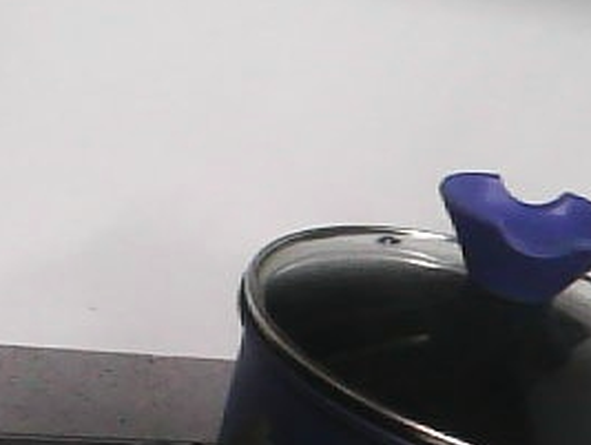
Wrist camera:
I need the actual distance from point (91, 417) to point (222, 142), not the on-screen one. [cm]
16.2 cm

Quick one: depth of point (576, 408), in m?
0.316 m

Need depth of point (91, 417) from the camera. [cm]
55.1 cm

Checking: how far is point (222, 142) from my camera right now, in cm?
59.2 cm

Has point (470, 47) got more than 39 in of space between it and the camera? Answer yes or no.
no

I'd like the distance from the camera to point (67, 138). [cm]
56.6 cm

